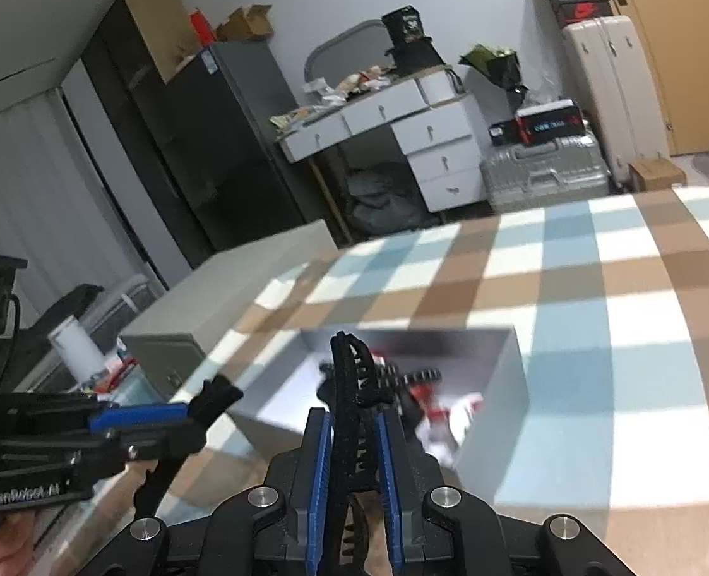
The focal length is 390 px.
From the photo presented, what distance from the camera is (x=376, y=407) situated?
0.418 ft

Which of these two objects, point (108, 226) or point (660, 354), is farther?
point (108, 226)

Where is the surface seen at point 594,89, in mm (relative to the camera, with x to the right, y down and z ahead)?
(898, -774, 1130)

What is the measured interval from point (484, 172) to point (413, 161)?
0.435 metres

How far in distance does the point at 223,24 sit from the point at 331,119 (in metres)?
1.147

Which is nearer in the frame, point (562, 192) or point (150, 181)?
point (562, 192)

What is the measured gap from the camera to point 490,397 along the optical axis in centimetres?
17.3

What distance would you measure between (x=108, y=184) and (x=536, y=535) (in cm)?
356.7

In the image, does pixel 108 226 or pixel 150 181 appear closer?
pixel 150 181

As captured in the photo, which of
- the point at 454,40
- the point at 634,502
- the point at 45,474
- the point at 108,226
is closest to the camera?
the point at 45,474

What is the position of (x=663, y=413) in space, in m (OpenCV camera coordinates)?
(0.181, 0.069, 0.166)

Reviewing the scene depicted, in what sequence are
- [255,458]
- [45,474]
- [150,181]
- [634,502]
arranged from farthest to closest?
[150,181] → [255,458] → [634,502] → [45,474]

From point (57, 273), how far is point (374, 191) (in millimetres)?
2624

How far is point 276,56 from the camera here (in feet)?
6.934

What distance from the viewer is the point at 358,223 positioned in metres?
2.101

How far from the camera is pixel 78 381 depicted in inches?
41.93

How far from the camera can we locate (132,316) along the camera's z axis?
162.5cm

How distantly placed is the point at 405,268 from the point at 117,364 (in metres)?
0.967

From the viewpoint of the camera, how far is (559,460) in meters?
0.180

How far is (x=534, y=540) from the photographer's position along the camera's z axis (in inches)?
2.46

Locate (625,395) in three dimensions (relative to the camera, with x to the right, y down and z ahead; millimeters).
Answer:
(169, 63, 192)

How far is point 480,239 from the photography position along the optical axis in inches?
19.11

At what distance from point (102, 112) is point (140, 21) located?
0.876 metres
